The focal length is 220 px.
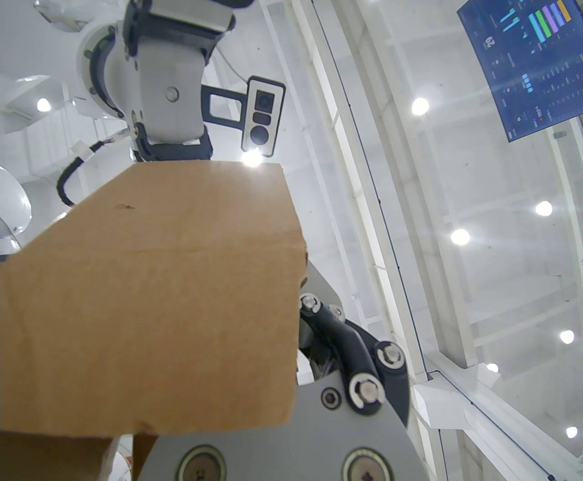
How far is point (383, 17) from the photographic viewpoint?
383.1 centimetres

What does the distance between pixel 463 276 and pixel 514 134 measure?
9.862 ft

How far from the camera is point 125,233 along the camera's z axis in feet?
0.20

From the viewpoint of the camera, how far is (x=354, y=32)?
3.98m

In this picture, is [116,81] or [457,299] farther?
[457,299]

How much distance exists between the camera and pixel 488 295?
4.00 metres

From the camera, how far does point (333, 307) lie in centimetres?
9.2

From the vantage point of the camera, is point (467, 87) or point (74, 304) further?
point (467, 87)

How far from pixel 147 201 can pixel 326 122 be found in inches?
204.45

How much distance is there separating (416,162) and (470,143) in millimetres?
1173

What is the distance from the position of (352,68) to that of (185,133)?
18.132 feet

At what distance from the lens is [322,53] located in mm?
3882

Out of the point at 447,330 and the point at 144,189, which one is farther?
the point at 447,330

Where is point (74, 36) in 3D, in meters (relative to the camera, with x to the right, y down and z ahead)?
(-0.169, -0.169, 0.151)

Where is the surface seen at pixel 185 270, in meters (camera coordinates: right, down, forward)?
(-0.025, 0.006, 0.054)

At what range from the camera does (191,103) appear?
0.443ft

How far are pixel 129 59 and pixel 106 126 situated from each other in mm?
6879

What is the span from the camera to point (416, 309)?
4.25 meters

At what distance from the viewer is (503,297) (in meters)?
3.89

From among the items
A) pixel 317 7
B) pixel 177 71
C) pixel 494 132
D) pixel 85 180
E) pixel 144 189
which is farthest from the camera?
pixel 85 180

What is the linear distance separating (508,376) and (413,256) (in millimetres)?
2927

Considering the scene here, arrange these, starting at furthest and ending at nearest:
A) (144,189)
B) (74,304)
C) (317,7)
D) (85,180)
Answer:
(85,180), (317,7), (144,189), (74,304)

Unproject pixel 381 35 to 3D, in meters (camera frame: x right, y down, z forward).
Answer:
(1.786, -3.822, 3.689)
